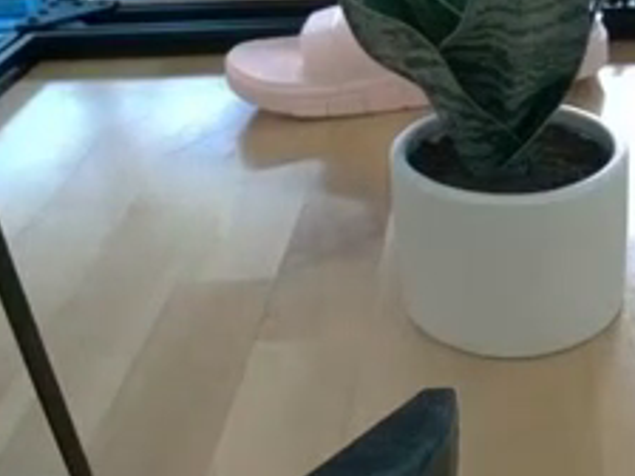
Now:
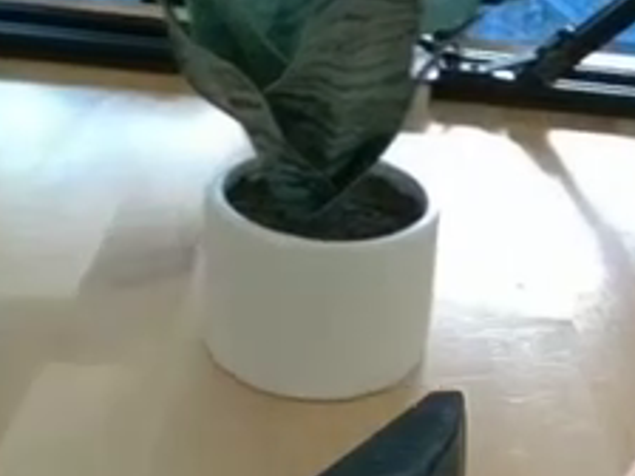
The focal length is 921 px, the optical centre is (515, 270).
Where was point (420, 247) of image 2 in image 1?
[610, 192]
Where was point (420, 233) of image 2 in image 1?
[609, 177]
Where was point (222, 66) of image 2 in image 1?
[394, 26]
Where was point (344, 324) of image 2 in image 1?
[540, 277]
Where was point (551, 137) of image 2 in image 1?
out of view
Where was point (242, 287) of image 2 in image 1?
[435, 250]
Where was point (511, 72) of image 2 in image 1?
out of view
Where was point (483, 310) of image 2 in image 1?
out of view
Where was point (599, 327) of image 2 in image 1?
out of view
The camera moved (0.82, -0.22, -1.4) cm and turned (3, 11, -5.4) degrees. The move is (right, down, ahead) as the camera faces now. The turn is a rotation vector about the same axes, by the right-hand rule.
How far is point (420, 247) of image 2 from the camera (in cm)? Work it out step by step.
Match in image 1: (610, 192)
Lens distortion: small
Without the rotation = (610, 192) rotated by (-3, -11, 5.4) degrees = (437, 241)
Shift in x = 437 - 420 = 17 px
Pixels from centre = 437 - 515 = -78 px
Depth = (focal length × move right - pixels from centre × move ahead) / shift = (921 × 0.82 - (-78) × (-1.4)) / 17 = (755.22 - 109.2) / 17 = 646.02 / 17 = 38.0 cm
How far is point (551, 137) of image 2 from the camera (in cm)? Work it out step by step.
Match in image 1: out of view, so can't triangulate
Depth ≈ 69.9 cm
